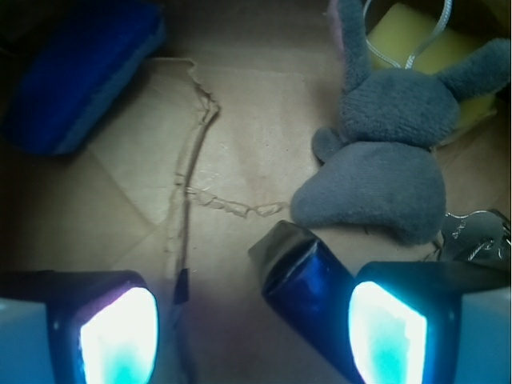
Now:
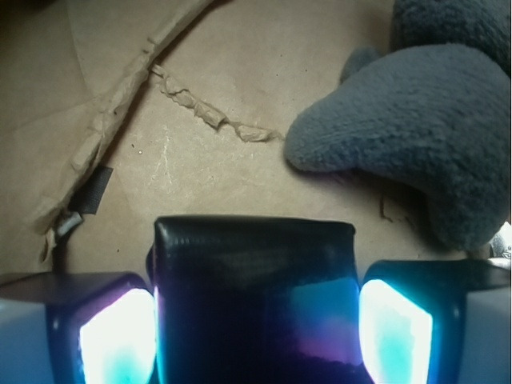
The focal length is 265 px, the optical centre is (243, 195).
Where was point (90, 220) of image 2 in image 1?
[187, 305]
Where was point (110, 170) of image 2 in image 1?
[187, 269]
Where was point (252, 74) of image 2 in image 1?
[252, 168]
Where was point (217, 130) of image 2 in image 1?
[245, 217]
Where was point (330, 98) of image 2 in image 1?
[313, 185]
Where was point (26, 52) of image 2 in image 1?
[86, 208]
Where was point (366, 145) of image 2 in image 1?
[345, 215]
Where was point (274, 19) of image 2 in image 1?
[252, 120]
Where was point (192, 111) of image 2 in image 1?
[223, 210]
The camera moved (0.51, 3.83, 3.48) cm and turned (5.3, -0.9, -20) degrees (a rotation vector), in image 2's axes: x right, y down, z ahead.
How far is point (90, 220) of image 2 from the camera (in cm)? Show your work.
Match in image 1: (187, 305)
Lens distortion: small
With the camera's turn undone = (187, 305) rotated by (-5.3, 0.9, 20) degrees = (149, 307)
Disparity in y = 307 − 220 = 87 px
Pixels from centre = 307 − 195 = 112 px
Depth = (focal length × move down − pixels from centre × move ahead) / disparity = (265 × 3.83 − 112 × 3.48) / 87 = (1014.95 − 389.76) / 87 = 625.19 / 87 = 7.2 cm
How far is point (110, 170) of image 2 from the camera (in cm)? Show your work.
Match in image 1: (187, 269)
Lens distortion: small
With the camera's turn undone = (187, 269) rotated by (-5.3, 0.9, 20) degrees = (163, 272)
Disparity in y = 272 − 170 = 102 px
Pixels from centre = 272 − 195 = 77 px
Depth = (focal length × move down − pixels from centre × move ahead) / disparity = (265 × 3.83 − 77 × 3.48) / 102 = (1014.95 − 267.96) / 102 = 746.99 / 102 = 7.3 cm
